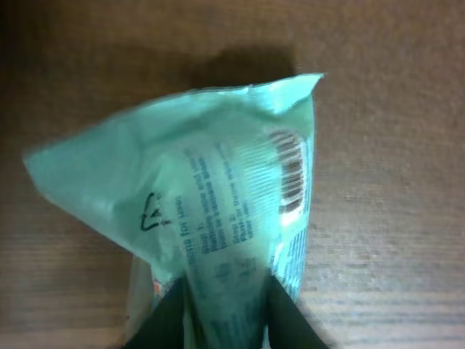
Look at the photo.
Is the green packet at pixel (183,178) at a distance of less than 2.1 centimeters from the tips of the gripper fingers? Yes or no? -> No.
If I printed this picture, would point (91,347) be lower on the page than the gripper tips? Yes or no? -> Yes.
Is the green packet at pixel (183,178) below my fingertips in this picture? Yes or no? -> No.
